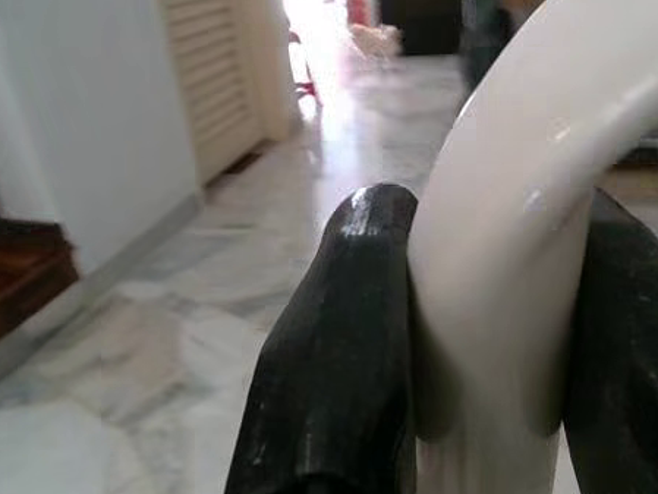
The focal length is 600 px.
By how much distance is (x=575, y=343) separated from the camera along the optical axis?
6.5 cm

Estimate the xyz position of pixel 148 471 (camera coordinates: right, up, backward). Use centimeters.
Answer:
(-30.7, -38.3, -108.4)

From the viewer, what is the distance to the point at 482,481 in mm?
78

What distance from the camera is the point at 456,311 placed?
2.53 inches

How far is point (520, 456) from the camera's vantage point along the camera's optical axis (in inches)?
2.98

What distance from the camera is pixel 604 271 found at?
6.2 centimetres

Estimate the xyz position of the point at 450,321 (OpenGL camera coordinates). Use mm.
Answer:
(13, -8, -65)

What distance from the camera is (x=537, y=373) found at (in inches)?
2.61

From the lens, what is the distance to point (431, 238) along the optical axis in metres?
0.064

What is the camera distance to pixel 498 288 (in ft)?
0.202

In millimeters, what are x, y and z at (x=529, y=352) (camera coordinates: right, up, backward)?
(22, -11, -64)

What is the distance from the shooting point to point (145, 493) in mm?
1052
